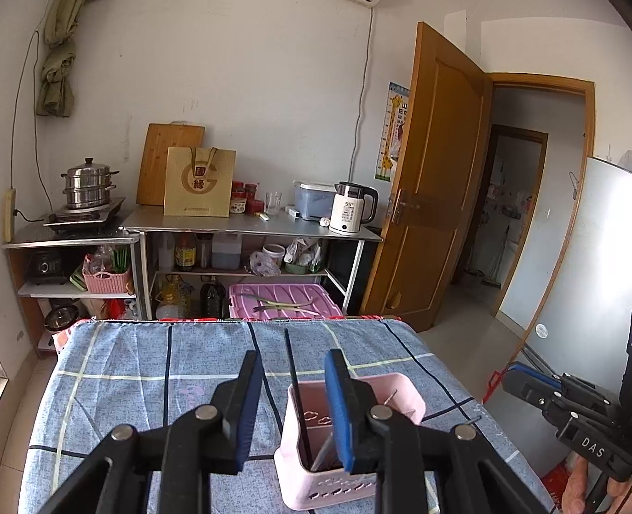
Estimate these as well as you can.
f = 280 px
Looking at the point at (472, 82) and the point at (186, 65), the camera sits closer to the point at (186, 65).
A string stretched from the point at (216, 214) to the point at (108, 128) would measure 0.82 meters.
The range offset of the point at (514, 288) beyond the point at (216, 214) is 1.14 meters.
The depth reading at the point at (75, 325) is 0.42 meters.
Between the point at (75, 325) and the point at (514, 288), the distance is 3.26 meters.
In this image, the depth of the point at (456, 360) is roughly 1.75 meters.
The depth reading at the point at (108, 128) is 1.09 meters.
